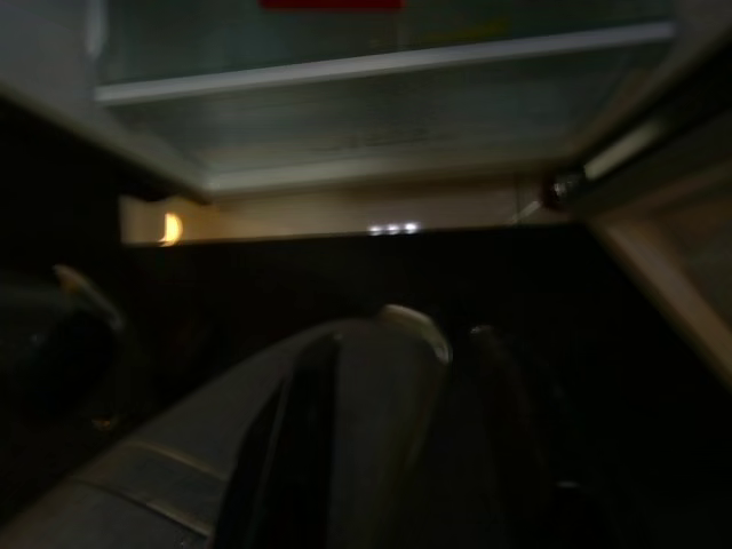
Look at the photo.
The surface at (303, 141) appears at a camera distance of 0.505 metres.
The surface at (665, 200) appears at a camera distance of 0.394 metres.
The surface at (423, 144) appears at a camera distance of 0.520 metres.
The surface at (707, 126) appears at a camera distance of 0.305 metres.
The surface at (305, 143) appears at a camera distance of 0.511 metres.
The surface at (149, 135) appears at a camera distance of 0.439 metres.
